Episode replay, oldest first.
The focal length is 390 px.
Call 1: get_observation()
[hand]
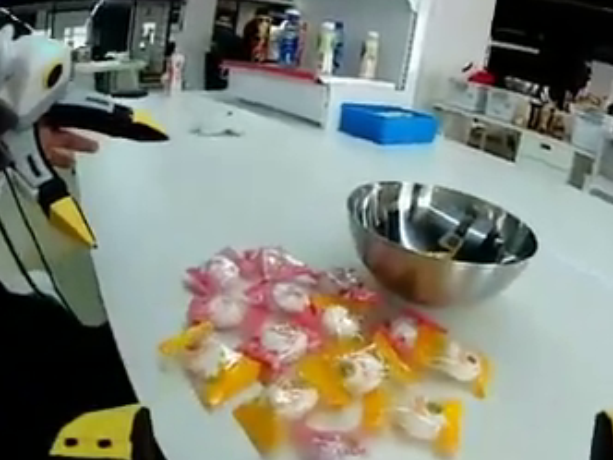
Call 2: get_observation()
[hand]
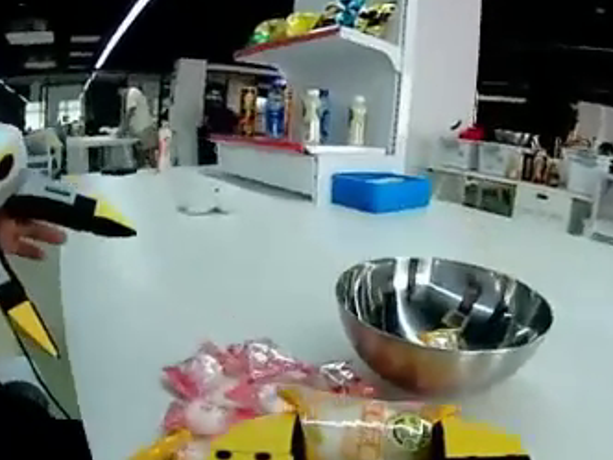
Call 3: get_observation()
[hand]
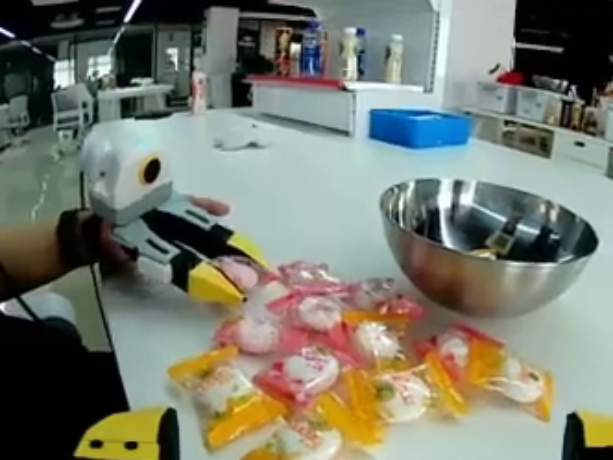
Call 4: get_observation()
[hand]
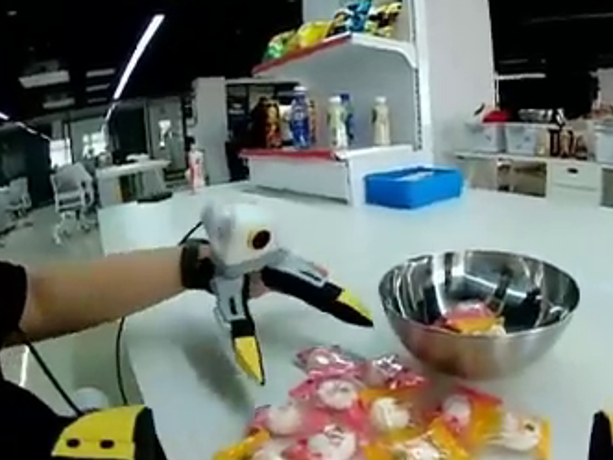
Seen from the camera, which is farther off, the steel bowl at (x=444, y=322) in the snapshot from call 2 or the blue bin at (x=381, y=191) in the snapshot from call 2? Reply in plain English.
The blue bin is more distant.

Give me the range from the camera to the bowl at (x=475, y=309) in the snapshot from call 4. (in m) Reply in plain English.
It's 0.380m away.

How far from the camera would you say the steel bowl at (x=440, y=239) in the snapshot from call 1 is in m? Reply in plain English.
The steel bowl at (x=440, y=239) in the snapshot from call 1 sits about 0.421m away.

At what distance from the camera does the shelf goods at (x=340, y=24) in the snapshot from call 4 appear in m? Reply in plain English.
The shelf goods at (x=340, y=24) in the snapshot from call 4 sits about 1.148m away.

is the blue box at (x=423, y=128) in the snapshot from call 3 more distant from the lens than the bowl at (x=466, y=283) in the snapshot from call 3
yes

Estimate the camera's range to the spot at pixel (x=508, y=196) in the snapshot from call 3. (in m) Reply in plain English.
0.371m or so.

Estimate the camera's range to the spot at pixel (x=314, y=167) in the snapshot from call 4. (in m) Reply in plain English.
1.306m, roughly.

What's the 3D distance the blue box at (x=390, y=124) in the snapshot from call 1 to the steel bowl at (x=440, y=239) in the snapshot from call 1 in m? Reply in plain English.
About 0.713m, straight-line.

